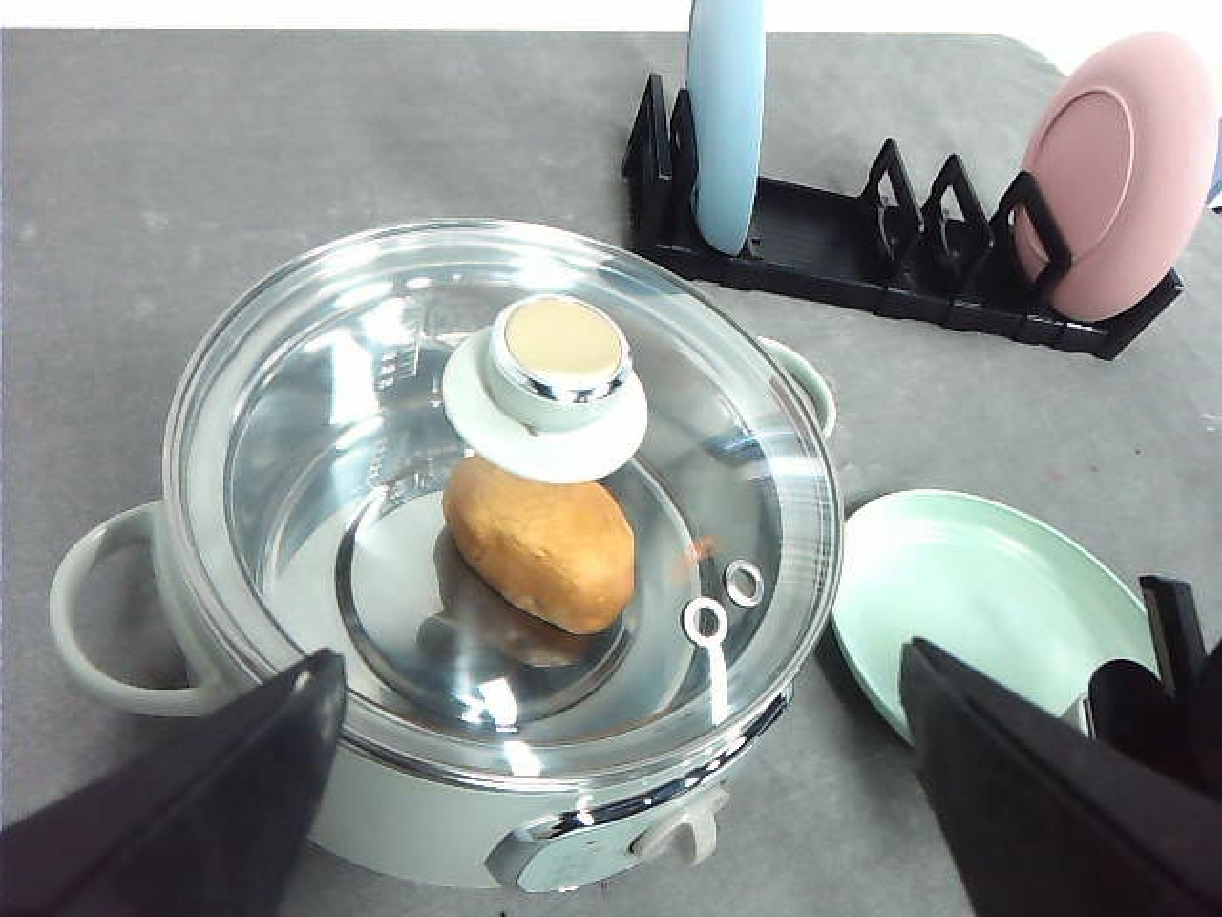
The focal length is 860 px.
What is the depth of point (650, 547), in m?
0.425
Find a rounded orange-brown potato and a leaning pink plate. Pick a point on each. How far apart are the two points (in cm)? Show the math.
Rounded orange-brown potato: at (545, 541), depth ≈ 34.7 cm
Leaning pink plate: at (1125, 172), depth ≈ 57.6 cm
Difference in the image plane ≈ 42.2 cm
Depth difference = 57.6 − 34.7 = 22.9 cm
Straight-line distance = √(difference in the image plane² + depth difference²) = √(42.2² + 22.9²) = 48.0 cm
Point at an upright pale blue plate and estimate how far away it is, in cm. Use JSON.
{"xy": [726, 115], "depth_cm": 49.9}
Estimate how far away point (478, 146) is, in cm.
66.1
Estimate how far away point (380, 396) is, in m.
0.386
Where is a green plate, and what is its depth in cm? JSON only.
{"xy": [993, 602], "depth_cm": 52.4}
